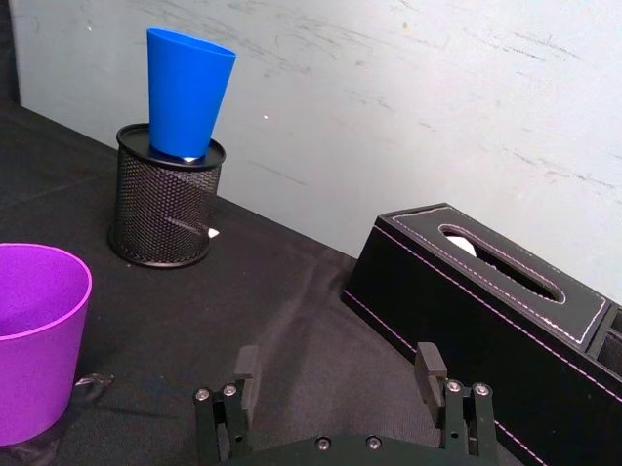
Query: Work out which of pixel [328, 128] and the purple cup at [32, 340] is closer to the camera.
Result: the purple cup at [32, 340]
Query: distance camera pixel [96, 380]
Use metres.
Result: 0.224 metres
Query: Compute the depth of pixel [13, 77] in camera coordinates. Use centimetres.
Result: 86.7 centimetres
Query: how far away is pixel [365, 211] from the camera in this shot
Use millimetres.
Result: 701 millimetres
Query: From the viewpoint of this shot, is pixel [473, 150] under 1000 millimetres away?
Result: yes
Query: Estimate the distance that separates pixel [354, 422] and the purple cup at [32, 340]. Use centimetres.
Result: 19.6 centimetres
